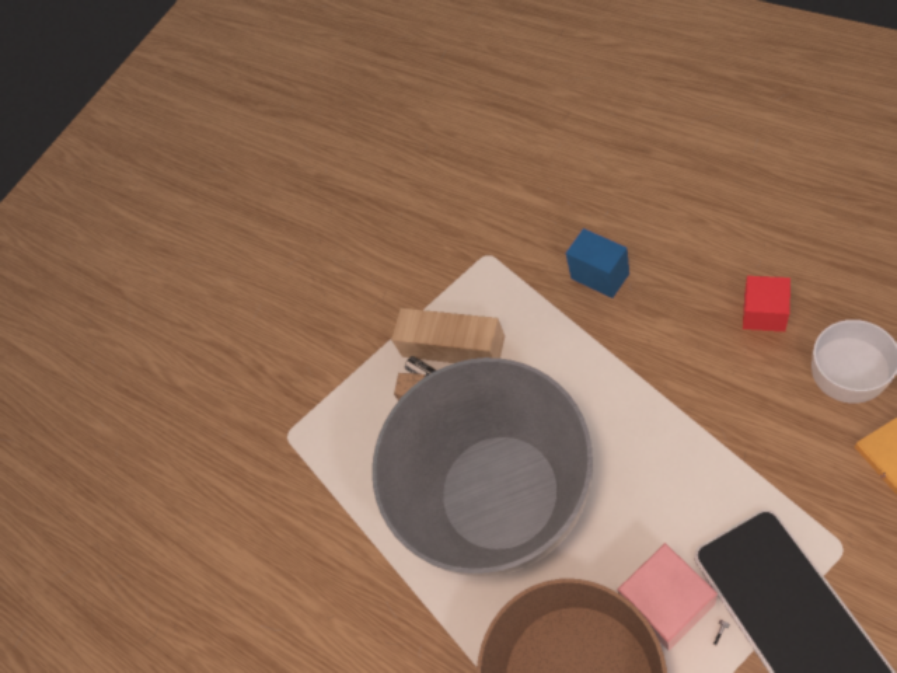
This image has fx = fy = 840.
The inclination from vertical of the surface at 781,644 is 90°.
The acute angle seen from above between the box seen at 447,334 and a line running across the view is 14°.
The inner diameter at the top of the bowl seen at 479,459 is 15.4 cm.
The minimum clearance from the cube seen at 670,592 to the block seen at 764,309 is 19.9 cm.
